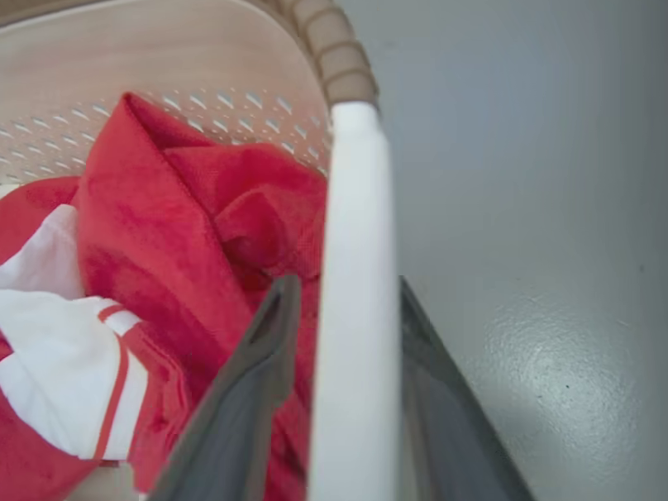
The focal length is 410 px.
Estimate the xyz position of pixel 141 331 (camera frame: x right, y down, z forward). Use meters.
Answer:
(-0.065, 0.027, 0.134)

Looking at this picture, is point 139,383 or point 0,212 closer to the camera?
point 139,383

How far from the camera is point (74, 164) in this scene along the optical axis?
0.20 metres

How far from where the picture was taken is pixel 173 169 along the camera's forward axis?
0.15m

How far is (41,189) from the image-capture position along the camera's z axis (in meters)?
0.20

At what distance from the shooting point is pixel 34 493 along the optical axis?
6.71 inches

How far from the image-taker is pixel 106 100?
16.0 centimetres

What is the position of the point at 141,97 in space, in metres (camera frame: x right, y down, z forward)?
(-0.076, -0.060, 0.156)

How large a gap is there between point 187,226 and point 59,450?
11.9 centimetres

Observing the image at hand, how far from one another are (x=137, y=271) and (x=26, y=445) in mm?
108

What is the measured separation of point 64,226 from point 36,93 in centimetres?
5.6

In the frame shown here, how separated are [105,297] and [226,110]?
87mm

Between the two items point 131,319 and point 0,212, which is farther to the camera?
point 0,212

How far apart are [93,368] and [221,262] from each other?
0.07 m

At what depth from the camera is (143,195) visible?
15.1cm

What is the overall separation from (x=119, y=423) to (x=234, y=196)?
0.321ft

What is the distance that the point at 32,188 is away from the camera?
0.647 feet

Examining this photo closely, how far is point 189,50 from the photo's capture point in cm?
13.2

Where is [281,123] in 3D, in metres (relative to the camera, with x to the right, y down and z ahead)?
(-0.020, -0.049, 0.154)

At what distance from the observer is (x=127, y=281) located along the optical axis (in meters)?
0.15

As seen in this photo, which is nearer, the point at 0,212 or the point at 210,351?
the point at 210,351
